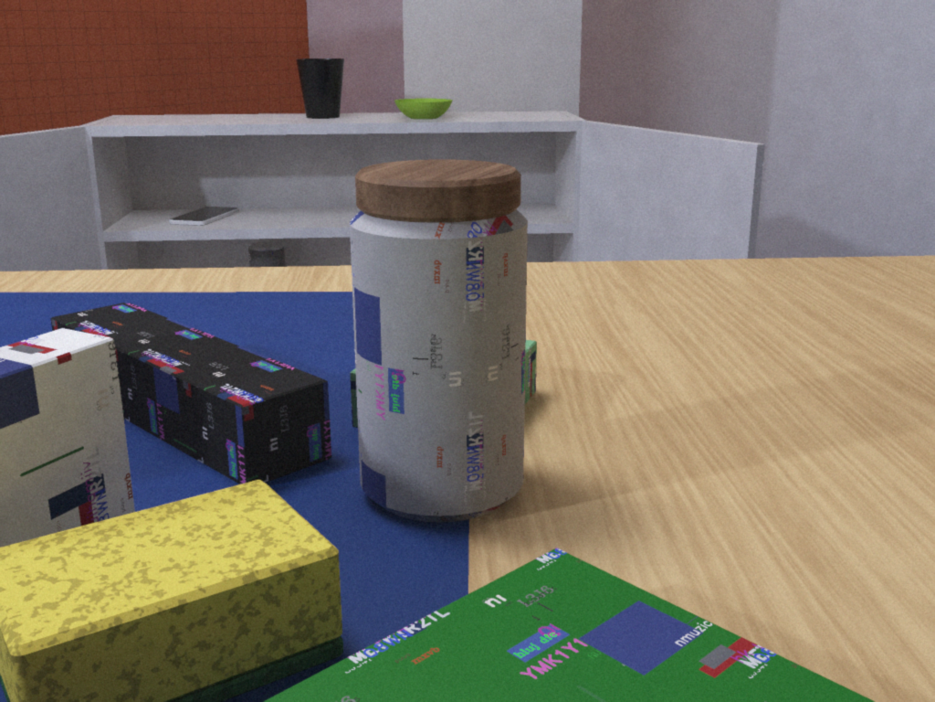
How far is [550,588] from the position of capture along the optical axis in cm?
29.9

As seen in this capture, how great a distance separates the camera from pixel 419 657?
0.266m

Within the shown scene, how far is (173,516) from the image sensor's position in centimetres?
31.5

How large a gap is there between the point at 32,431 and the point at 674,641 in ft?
0.713

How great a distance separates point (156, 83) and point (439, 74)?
1945 mm

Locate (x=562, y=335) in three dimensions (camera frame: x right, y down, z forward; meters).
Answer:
(0.061, -0.010, 0.632)

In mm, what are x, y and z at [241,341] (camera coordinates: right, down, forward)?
(-143, -6, 620)

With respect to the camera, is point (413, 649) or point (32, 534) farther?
point (32, 534)

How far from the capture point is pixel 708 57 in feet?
9.621

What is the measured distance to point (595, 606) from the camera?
0.289m

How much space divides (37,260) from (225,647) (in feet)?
4.700

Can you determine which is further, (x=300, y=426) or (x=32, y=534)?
(x=300, y=426)

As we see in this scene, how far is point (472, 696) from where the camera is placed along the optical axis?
0.250 meters

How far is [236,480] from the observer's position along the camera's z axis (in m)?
0.424

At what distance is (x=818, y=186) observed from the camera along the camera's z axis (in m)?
2.809

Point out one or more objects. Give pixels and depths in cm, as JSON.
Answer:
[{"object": "jar", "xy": [439, 335], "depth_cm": 36.1}]

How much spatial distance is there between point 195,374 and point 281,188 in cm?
149.2

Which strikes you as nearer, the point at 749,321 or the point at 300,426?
the point at 300,426
